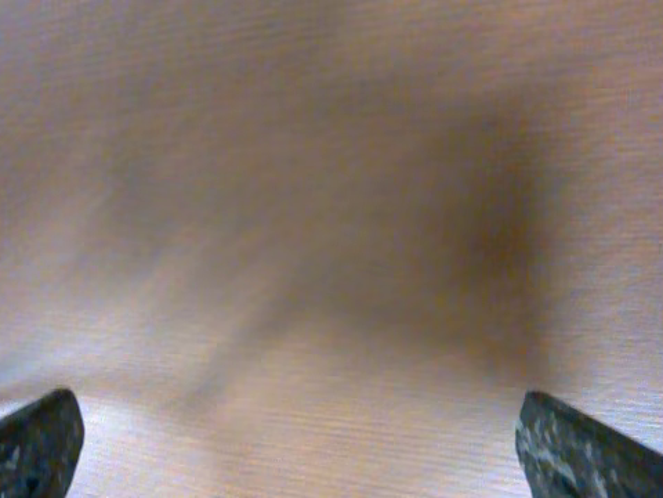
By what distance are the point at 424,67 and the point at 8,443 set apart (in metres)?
0.133

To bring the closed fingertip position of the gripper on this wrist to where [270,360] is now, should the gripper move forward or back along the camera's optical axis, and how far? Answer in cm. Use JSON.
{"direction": "forward", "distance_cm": 4.9}

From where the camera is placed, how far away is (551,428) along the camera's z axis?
8.5cm

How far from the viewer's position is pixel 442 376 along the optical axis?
0.426ft

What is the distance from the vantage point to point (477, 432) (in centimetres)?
12.7

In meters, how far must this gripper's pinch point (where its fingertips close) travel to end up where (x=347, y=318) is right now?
0.046

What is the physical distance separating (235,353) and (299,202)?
0.177 feet

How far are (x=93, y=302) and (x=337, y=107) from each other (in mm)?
115

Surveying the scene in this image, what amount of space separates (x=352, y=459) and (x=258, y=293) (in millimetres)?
58

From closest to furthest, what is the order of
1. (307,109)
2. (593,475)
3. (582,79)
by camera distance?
(593,475)
(582,79)
(307,109)

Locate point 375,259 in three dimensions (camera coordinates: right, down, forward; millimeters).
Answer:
(13, 3, 136)

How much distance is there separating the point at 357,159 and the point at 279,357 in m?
0.067

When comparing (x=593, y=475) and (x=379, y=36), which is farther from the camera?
(x=379, y=36)

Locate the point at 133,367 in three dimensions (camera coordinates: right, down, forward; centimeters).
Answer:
(-7.2, 4.3, 15.8)

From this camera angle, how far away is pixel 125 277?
160mm

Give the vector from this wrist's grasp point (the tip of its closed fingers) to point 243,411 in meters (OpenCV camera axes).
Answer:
(-0.022, 0.019, 0.051)

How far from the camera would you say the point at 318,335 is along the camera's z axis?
0.459ft

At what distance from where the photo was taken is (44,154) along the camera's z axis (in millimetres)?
172

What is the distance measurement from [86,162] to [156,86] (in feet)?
0.135

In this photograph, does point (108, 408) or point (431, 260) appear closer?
point (431, 260)

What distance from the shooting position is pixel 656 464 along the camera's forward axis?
0.066 metres

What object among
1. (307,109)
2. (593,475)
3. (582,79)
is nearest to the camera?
(593,475)

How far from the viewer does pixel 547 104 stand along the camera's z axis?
125 millimetres

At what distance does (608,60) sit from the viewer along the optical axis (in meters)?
0.121

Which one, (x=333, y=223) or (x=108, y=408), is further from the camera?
(x=108, y=408)

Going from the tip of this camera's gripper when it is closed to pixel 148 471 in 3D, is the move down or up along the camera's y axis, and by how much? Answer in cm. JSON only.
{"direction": "down", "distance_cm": 4.4}

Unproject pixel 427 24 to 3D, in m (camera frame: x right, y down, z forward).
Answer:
(0.028, -0.066, 0.134)
